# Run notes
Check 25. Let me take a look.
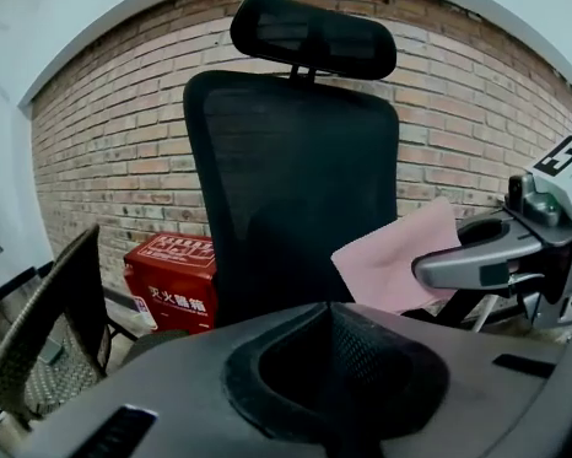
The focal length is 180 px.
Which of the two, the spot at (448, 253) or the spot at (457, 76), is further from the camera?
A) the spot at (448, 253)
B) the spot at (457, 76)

B) the spot at (457, 76)

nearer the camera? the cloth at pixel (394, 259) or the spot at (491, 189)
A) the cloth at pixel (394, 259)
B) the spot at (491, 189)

A) the cloth at pixel (394, 259)

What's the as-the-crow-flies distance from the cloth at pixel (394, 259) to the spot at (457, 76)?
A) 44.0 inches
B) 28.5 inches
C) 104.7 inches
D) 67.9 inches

B) 28.5 inches

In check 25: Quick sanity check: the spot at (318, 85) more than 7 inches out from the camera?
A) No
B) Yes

B) Yes

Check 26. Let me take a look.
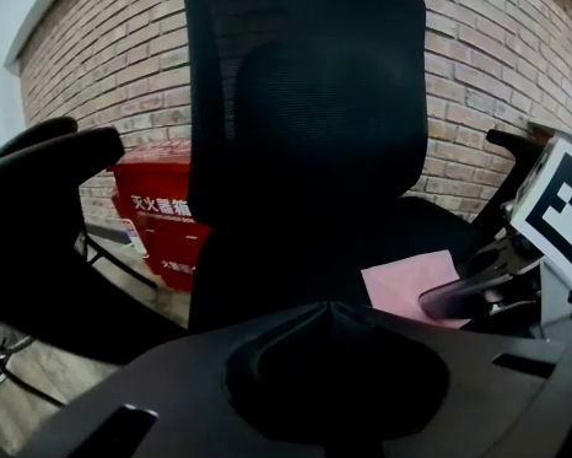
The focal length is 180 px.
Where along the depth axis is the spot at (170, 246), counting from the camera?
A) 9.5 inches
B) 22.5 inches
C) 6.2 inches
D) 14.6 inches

B) 22.5 inches

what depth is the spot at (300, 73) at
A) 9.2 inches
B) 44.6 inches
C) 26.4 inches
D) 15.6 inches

A) 9.2 inches

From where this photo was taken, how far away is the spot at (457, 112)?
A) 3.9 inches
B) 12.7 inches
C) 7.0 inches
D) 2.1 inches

B) 12.7 inches

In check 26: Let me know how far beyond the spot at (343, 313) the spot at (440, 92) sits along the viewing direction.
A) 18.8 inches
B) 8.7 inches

B) 8.7 inches

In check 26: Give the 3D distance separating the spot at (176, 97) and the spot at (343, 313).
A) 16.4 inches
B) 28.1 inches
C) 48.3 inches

B) 28.1 inches

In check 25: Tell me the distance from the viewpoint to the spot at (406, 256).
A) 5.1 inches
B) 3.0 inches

A) 5.1 inches

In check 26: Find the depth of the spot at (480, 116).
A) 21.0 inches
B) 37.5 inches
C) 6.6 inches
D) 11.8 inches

D) 11.8 inches

